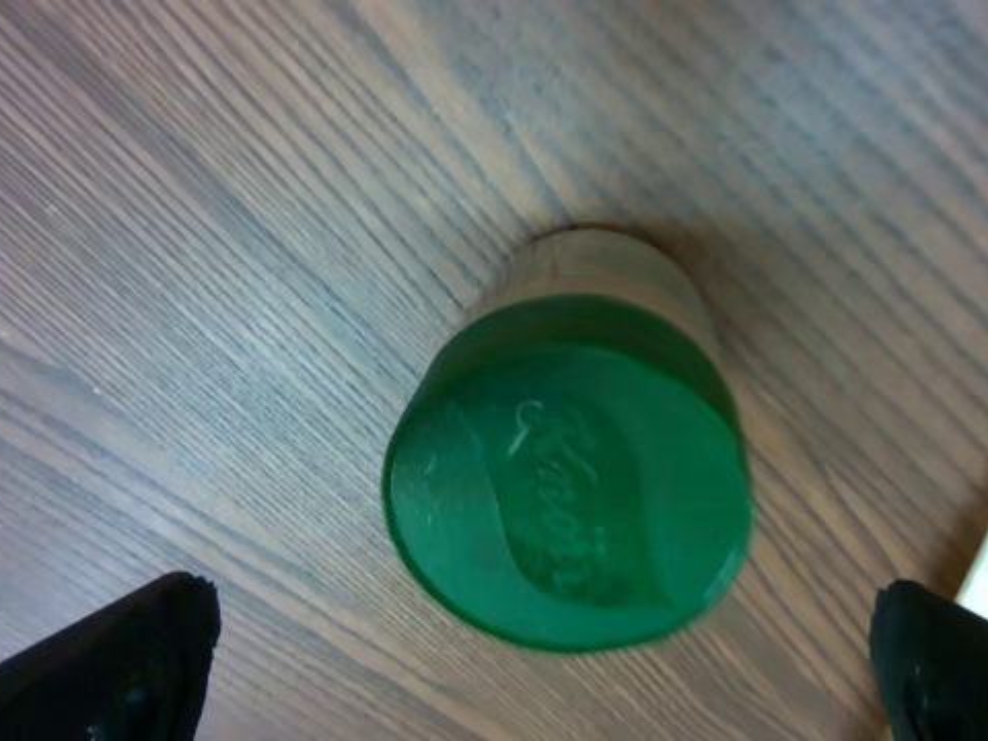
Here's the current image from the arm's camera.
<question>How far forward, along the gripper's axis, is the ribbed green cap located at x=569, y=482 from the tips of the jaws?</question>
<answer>~2.2 cm</answer>
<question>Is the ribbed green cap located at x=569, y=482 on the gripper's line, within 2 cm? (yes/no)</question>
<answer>Yes</answer>
